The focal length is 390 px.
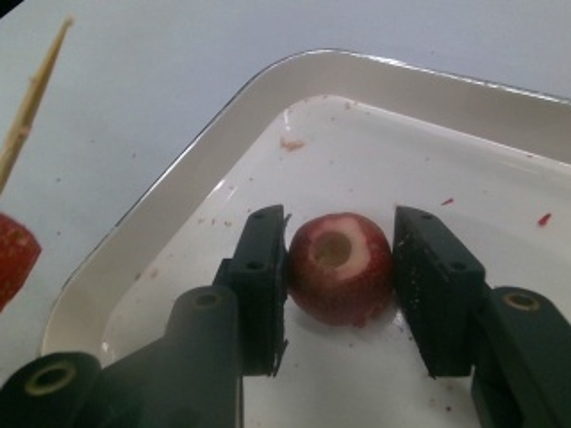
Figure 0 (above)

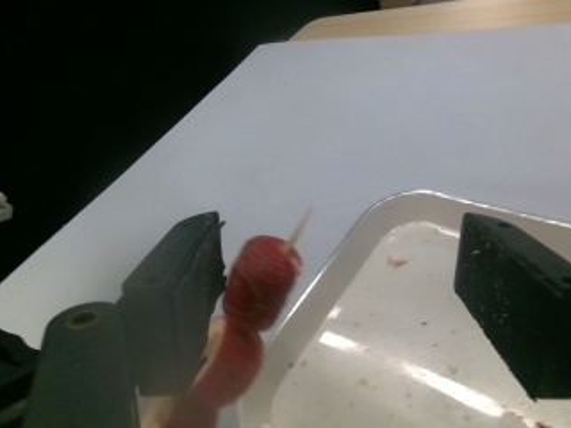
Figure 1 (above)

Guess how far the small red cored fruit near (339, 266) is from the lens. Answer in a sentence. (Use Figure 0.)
The depth is 8.5cm.
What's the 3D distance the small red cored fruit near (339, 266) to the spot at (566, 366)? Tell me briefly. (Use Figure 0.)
~4.5cm
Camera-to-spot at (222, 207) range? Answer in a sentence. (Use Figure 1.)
It's roughly 31.4cm from the lens.
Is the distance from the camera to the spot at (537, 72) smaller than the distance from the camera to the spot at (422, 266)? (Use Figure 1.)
No
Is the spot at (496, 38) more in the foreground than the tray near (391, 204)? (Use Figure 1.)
No
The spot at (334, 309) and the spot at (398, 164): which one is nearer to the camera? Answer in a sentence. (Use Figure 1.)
The spot at (334, 309) is nearer the lens.
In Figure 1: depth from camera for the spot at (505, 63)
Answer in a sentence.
Its depth is about 27.1cm.
